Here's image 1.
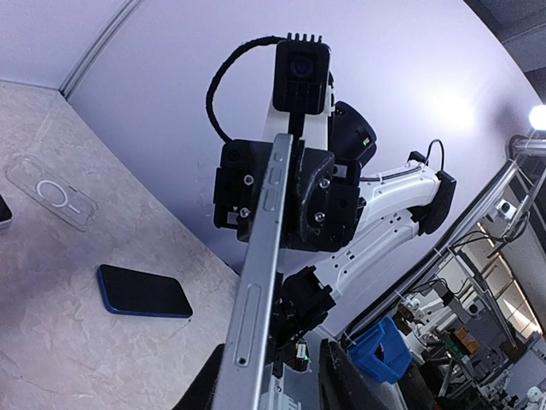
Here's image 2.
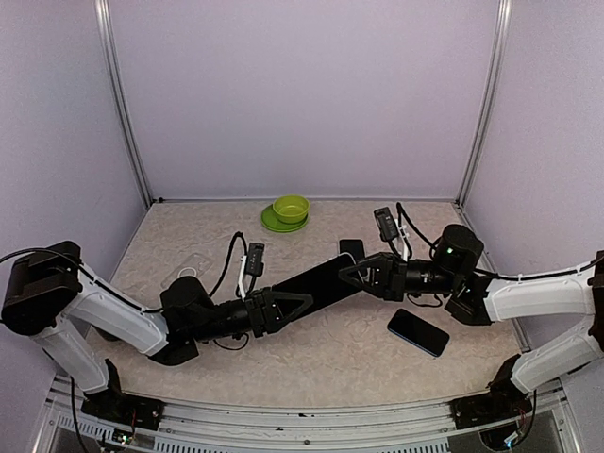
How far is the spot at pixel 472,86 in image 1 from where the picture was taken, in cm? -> Looks like 61.1 centimetres.
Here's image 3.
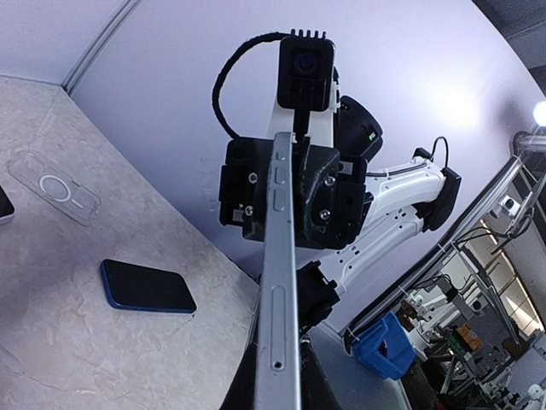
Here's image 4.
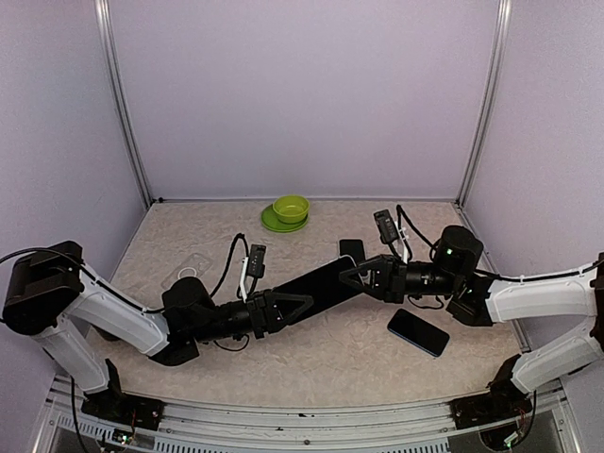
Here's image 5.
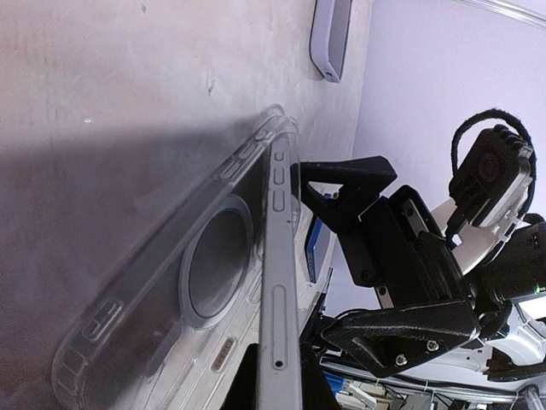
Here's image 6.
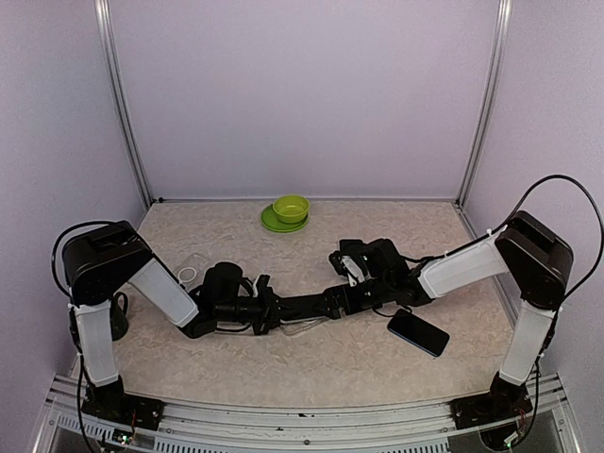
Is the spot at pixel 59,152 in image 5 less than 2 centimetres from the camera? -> No
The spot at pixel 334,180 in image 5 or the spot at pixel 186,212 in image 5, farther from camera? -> The spot at pixel 334,180 in image 5 is deeper.
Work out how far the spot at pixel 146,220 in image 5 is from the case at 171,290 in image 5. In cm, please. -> Straight line: 3.0 centimetres.
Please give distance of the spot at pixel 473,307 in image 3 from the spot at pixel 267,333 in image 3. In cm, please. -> Around 86.0 centimetres.
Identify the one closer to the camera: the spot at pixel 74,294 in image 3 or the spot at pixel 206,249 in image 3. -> The closer one is the spot at pixel 74,294 in image 3.
